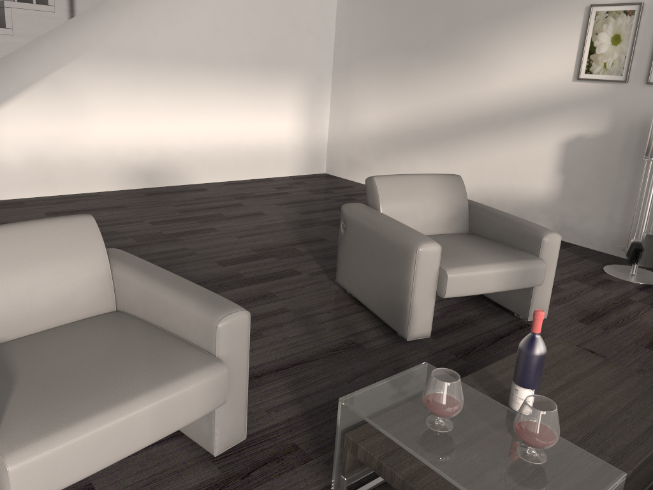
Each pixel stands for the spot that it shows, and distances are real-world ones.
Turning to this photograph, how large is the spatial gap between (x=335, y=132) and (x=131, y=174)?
8.41 feet

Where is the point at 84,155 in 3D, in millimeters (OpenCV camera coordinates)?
(-2268, -635, 5297)

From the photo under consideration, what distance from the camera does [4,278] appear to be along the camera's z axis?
1.83 m

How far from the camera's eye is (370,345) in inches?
110

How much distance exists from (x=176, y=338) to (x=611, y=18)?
4156 millimetres

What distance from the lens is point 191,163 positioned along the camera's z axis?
602 cm

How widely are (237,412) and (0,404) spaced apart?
0.72 m

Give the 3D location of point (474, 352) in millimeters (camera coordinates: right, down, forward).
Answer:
(733, 639, 2793)

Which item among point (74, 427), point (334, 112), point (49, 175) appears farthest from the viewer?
point (334, 112)

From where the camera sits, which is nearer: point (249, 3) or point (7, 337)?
point (7, 337)

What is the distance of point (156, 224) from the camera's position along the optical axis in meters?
4.55

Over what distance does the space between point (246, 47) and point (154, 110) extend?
1.24 meters

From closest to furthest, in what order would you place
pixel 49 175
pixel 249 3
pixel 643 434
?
pixel 643 434 → pixel 49 175 → pixel 249 3

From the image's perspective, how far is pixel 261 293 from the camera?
3.33 m

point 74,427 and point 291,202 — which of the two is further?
point 291,202

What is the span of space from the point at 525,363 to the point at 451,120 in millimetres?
4180

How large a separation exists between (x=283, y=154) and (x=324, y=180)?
58cm

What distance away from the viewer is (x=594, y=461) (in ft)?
4.90

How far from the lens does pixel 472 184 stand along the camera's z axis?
554 cm

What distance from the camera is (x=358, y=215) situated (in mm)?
3181

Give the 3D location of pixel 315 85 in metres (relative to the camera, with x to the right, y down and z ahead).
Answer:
(-0.13, -1.66, 6.81)

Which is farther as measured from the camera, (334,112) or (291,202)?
(334,112)

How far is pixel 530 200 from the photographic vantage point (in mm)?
5080
